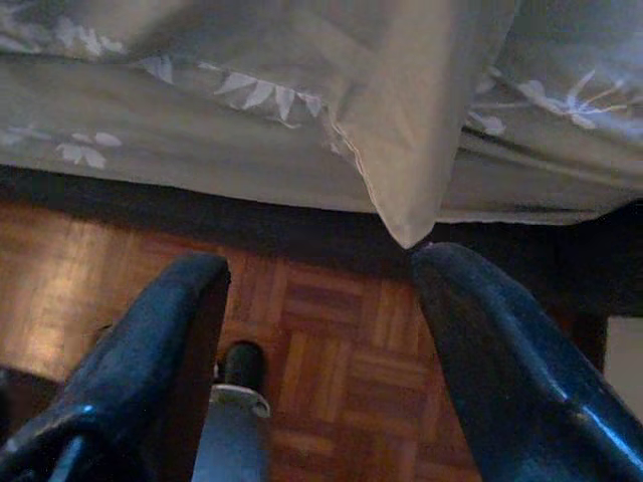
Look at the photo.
is the surface at x=547, y=378 further away than 2 centimetres from cam
True or false?

true

Measure the surface at x=237, y=182 to the surface at x=547, y=378, straight line. Answer in centimetres.

34.3 centimetres

Let me know the depth of the surface at x=204, y=359. Answer in centimetres.

7.9 centimetres

In three-dimensional space, how far apart are the surface at x=528, y=314 and the surface at x=30, y=305, in centimetres?

83.2 centimetres

